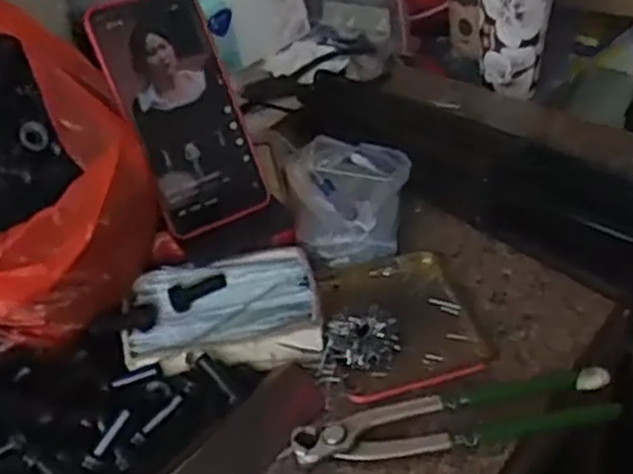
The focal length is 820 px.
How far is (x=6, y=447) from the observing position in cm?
47.6

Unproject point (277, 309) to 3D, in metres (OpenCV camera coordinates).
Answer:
(-0.026, 0.049, 0.558)

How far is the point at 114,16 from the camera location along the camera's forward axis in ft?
1.796

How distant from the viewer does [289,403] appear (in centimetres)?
52.2

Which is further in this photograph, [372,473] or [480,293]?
[480,293]

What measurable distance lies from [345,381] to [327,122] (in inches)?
12.77

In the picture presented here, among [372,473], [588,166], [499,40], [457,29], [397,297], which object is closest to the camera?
[372,473]

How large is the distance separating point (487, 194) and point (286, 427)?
0.851 ft

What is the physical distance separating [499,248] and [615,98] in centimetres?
60.6

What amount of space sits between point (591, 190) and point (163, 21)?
35.1cm

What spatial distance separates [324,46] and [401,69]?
0.281 ft

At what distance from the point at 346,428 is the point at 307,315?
9.1 centimetres

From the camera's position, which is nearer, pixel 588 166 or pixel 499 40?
pixel 588 166

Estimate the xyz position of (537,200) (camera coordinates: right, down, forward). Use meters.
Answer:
(0.178, -0.029, 0.643)

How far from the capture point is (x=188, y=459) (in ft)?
1.614

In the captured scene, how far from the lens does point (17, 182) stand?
1.744ft

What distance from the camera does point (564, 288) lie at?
58.5 centimetres

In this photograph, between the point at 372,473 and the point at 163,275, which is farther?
the point at 163,275

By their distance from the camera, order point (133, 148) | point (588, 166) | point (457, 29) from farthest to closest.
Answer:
point (457, 29), point (588, 166), point (133, 148)

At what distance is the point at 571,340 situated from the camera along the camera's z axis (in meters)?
0.542

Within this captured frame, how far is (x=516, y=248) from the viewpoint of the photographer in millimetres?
621

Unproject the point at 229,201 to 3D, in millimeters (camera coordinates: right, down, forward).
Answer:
(-61, -25, 585)

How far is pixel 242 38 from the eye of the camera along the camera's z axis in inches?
32.75
